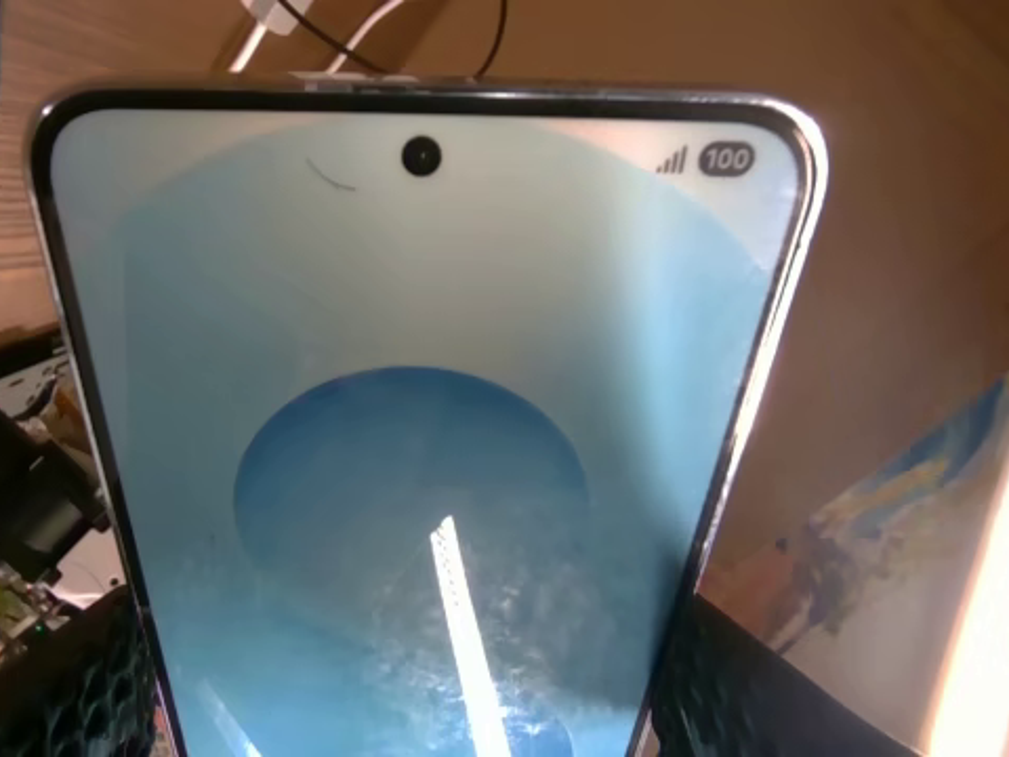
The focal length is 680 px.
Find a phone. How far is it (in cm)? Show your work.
Location: (427, 291)
Edge pixels: (89, 417), (751, 417)
Span in the image = 751 - 89 = 662 px
True span: about 7.0 cm
Depth = focal length * true span / span in the image = 680 * 7.0 / 662 = 7.2 cm
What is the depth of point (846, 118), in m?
0.75
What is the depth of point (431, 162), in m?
0.06
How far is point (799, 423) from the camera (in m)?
0.87
